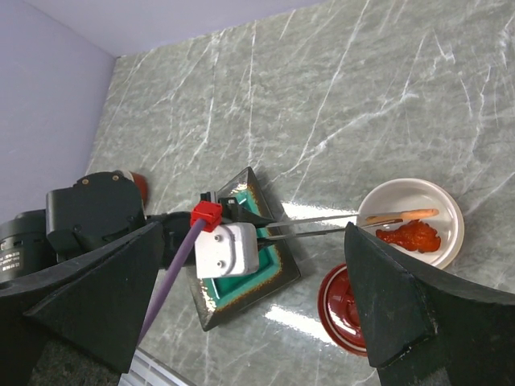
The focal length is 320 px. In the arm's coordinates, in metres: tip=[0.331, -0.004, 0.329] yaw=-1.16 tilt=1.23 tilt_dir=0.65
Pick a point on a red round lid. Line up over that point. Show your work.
Red round lid: at (336, 305)
Going straight down, the gripper lands at: (400, 262)
Error right in the picture ≈ -0.085 m
Error up in the picture ≈ -0.053 m
Picture right, in the arm's axes = (cos(yaw), sin(yaw)) = (cos(-1.16), sin(-1.16)) = (0.399, -0.917)
Picture up, in the arm's axes = (-sin(yaw), cos(yaw)) = (0.917, 0.399)
Move = error right · picture right + error up · picture up = -0.085 · (0.399, -0.917) + (-0.053) · (0.917, 0.399) = (-0.083, 0.057) m
New position = tip + move = (0.331, -0.004) + (-0.083, 0.057) = (0.248, 0.053) m
Distance to move = √((-0.083)² + 0.057²) = 0.101 m
Lined up before moving (within 0.02 m)? 0.101 ≥ 0.02, so no
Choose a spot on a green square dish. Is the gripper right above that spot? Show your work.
Green square dish: at (220, 297)
Going straight down, the gripper lands at: (400, 262)
Error right in the picture ≈ -0.286 m
Error up in the picture ≈ -0.049 m
Picture right, in the arm's axes = (cos(yaw), sin(yaw)) = (cos(-1.16), sin(-1.16)) = (0.399, -0.917)
Picture up, in the arm's axes = (-sin(yaw), cos(yaw)) = (0.917, 0.399)
Move = error right · picture right + error up · picture up = -0.286 · (0.399, -0.917) + (-0.049) · (0.917, 0.399) = (-0.159, 0.243) m
New position = tip + move = (0.331, -0.004) + (-0.159, 0.243) = (0.172, 0.239) m
Distance to move = √((-0.159)² + 0.243²) = 0.290 m
Lined up (within 0.02 m)? 0.290 ≥ 0.02, so no
